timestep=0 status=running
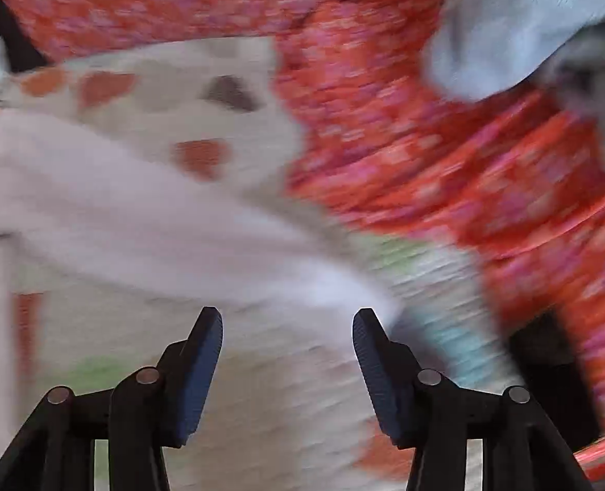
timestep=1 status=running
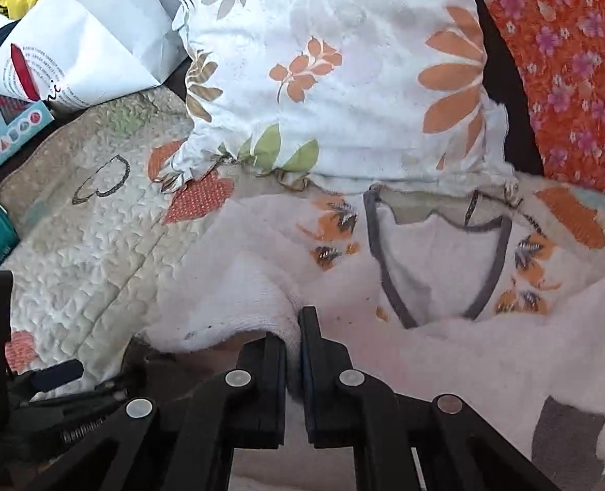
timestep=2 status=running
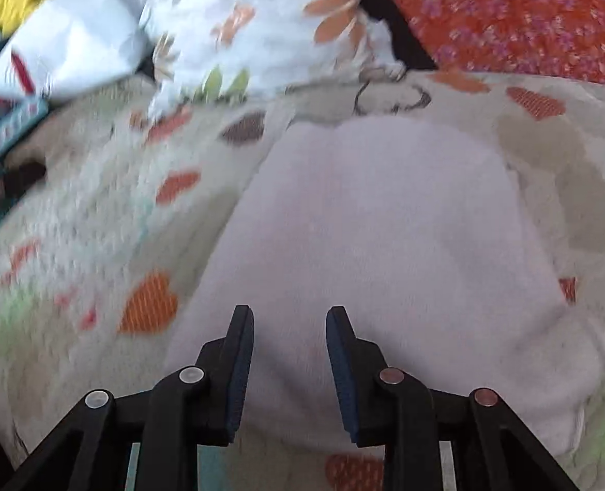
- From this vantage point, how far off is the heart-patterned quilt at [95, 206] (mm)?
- Approx. 352 mm.
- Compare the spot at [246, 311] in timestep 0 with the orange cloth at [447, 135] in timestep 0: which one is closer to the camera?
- The spot at [246, 311] in timestep 0.
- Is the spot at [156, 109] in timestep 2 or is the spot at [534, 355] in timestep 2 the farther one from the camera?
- The spot at [156, 109] in timestep 2.
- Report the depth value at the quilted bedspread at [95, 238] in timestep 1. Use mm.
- Approx. 344 mm.
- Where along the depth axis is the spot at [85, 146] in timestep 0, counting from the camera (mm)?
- Approx. 268 mm.
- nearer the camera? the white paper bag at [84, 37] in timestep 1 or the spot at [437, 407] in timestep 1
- The spot at [437, 407] in timestep 1.
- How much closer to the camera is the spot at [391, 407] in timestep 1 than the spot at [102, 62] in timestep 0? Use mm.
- 276 mm.
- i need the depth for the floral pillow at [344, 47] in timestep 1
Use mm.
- Approx. 271 mm.
